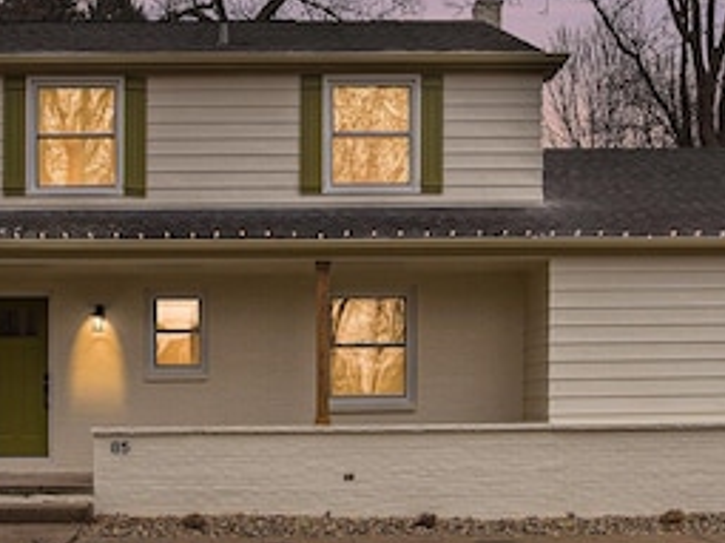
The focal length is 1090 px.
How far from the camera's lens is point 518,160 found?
13417 mm

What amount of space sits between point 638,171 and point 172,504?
25.2ft

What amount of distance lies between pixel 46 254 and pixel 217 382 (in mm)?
2611

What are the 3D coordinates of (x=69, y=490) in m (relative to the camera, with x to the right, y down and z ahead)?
(-3.22, 2.42, 12.04)

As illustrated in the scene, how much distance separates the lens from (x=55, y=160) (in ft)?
44.1

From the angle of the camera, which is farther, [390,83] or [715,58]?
[715,58]

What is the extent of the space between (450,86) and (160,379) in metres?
5.05

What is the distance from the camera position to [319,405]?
12129 mm

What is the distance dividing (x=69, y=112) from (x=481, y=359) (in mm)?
5946

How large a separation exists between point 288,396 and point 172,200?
2790mm

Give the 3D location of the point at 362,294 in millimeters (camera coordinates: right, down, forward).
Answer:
(4, 288, 13665)

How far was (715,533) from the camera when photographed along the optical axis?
11088 millimetres

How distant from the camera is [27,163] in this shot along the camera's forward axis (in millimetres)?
13310

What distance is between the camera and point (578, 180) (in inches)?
569

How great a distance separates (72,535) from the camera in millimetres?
10787

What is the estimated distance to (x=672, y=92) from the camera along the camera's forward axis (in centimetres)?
2781

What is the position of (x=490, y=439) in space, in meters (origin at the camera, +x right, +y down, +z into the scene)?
(1.41, 1.85, 11.93)

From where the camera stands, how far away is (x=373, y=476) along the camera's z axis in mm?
11785

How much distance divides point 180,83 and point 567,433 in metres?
6.22

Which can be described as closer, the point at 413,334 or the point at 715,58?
the point at 413,334
